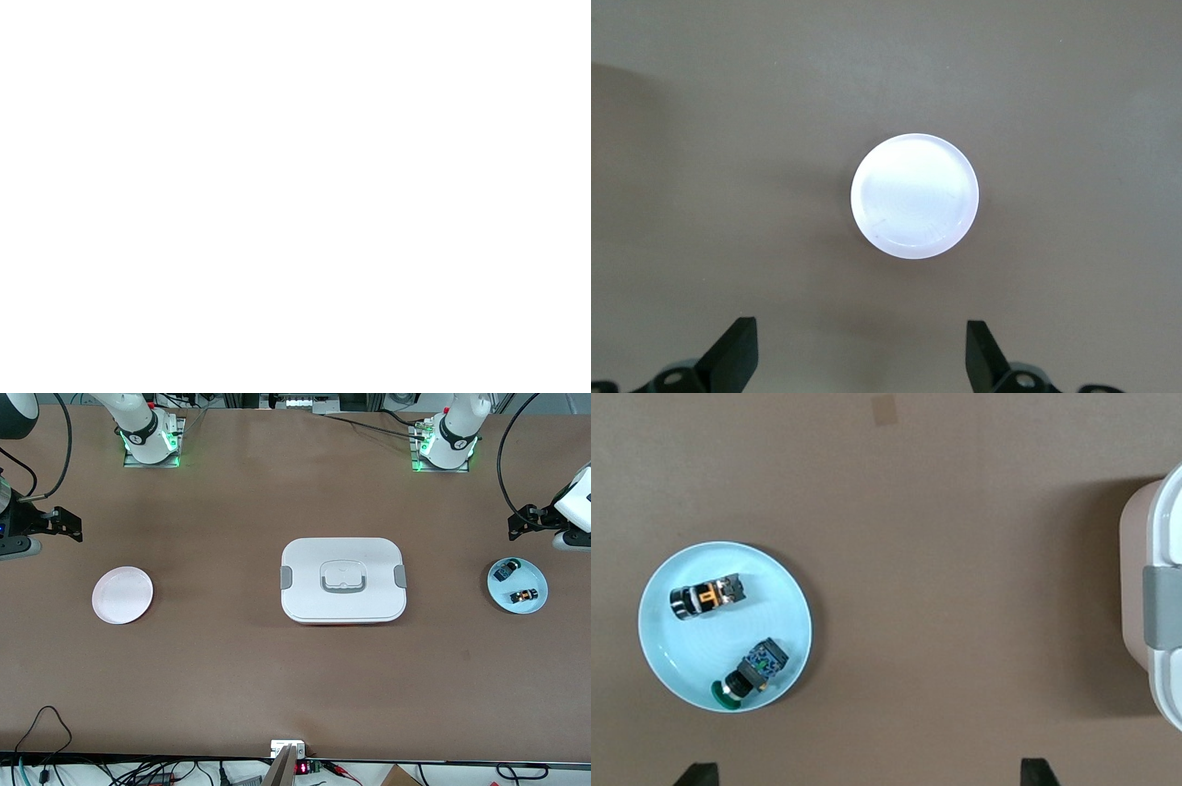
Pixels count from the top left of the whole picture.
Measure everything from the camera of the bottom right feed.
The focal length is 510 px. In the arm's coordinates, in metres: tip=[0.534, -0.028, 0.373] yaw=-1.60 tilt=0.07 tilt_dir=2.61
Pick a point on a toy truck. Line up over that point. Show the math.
Toy truck: pixel (708, 595)
Where the gripper would land: (908, 581)
Error right in the image ≈ -0.200 m
Error up in the image ≈ -0.006 m
Image right, in the arm's axes = (cos(yaw), sin(yaw)) = (cos(-1.60), sin(-1.60)) = (-0.029, -1.000)
Image up, in the arm's axes = (-sin(yaw), cos(yaw)) = (1.000, -0.029)
Move = error right · image right + error up · image up = -0.200 · (-0.029, -1.000) + (-0.006) · (1.000, -0.029) = (0.000, 0.200) m
Target = tip + move = (0.534, -0.028) + (0.000, 0.200) = (0.534, 0.172) m
Length of the move = √(0.000² + 0.200²) = 0.200 m
Lined up already (within 0.02 m)? 0.200 ≥ 0.02, so no
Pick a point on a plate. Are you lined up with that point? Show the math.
Plate: pixel (785, 610)
Where the gripper would land: (908, 581)
Error right in the image ≈ -0.132 m
Error up in the image ≈ -0.028 m
Image right, in the arm's axes = (cos(yaw), sin(yaw)) = (cos(-1.60), sin(-1.60)) = (-0.029, -1.000)
Image up, in the arm's axes = (-sin(yaw), cos(yaw)) = (1.000, -0.029)
Move = error right · image right + error up · image up = -0.132 · (-0.029, -1.000) + (-0.028) · (1.000, -0.029) = (-0.024, 0.133) m
Target = tip + move = (0.534, -0.028) + (-0.024, 0.133) = (0.510, 0.105) m
Length of the move = √((-0.024)² + 0.133²) = 0.135 m
Lined up (within 0.02 m)? 0.135 ≥ 0.02, so no
